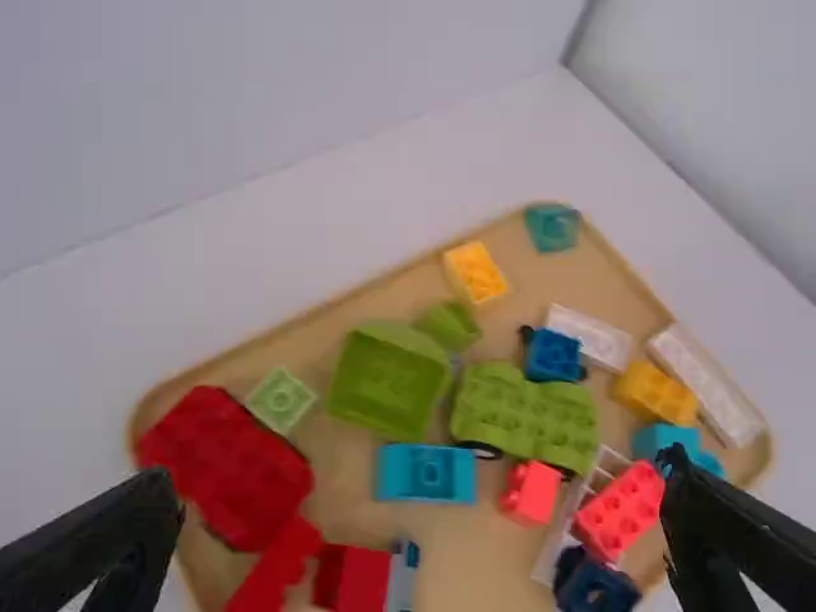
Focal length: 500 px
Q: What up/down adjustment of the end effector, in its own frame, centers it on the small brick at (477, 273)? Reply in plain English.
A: The up/down offset of the small brick at (477, 273) from the tool axis, in the gripper's frame, is 65 mm down.
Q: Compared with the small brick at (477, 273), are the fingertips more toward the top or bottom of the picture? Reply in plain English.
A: The fingertips are closer to the bottom edge than the small brick at (477, 273).
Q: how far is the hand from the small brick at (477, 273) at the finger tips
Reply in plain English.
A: The distance separating the small brick at (477, 273) from the fingertips is 284 mm.
